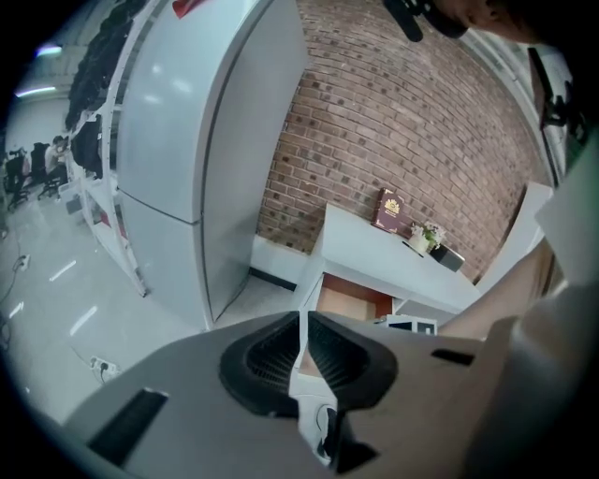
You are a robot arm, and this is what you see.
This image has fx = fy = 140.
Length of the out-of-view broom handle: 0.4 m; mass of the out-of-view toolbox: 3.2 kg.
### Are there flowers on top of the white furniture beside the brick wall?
Yes, there are flowers on top of the white furniture.

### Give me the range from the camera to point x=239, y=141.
In this image, the depth of point x=239, y=141 is roughly 374 mm.

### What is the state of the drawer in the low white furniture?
Pulled open

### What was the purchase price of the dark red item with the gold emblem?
The price of that item cannot be determined from the photo.

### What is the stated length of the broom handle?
The stated length of the broom handle is 0.4 m.

